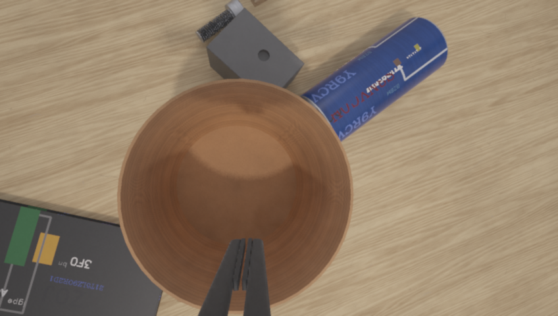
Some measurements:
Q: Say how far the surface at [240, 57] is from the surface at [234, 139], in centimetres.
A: 7.4 cm
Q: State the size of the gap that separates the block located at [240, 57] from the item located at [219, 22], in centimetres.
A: 0.6 cm
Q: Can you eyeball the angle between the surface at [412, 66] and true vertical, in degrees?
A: 70 deg
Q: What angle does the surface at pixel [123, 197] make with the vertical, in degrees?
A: 1 deg
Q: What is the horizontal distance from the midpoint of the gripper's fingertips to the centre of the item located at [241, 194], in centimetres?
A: 1.6 cm
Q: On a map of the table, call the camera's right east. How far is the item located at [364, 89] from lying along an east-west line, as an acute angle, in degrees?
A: 36 deg
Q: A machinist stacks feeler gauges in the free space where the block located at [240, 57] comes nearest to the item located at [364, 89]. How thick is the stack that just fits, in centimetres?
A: 1.4 cm
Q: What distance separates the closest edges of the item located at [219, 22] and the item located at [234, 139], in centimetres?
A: 7.2 cm
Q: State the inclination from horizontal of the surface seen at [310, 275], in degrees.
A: 90 deg
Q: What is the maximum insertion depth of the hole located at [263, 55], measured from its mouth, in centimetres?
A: 0.5 cm
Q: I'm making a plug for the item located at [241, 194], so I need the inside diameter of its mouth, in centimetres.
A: 12.3 cm
